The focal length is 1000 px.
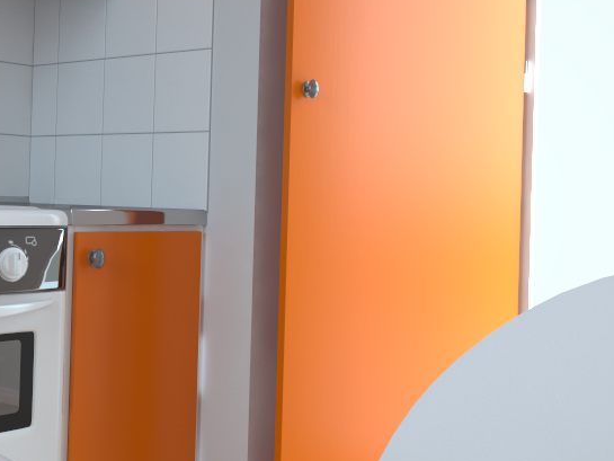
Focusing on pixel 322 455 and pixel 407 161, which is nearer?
pixel 322 455

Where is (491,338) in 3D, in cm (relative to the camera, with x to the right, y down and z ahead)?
(10, 6, 55)

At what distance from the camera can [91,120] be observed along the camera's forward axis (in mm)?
2521

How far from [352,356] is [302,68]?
0.65 meters

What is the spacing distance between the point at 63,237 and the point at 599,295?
160cm

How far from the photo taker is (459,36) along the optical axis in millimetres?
2481

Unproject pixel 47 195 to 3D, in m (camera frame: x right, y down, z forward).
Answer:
(-0.67, -0.09, 2.64)

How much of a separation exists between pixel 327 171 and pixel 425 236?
1.23 feet

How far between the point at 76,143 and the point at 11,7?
1.34 ft

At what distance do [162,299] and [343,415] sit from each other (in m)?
0.47

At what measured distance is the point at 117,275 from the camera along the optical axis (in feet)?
6.82

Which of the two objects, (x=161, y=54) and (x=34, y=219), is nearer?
(x=34, y=219)

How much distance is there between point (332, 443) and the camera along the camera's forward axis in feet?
7.27

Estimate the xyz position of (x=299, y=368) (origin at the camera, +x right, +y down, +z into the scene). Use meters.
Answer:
(-0.02, 0.29, 2.13)

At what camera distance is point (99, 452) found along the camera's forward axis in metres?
2.07

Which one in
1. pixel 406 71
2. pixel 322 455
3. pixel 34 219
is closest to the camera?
pixel 34 219

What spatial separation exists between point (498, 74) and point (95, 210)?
3.79 ft

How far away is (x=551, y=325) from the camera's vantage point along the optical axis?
0.52m

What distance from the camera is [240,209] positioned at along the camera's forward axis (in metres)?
2.20

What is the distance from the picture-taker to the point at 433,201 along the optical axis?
2432 millimetres

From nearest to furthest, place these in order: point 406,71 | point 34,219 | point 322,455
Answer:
point 34,219, point 322,455, point 406,71

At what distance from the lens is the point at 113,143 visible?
2.47 meters

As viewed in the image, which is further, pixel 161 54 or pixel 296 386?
pixel 161 54
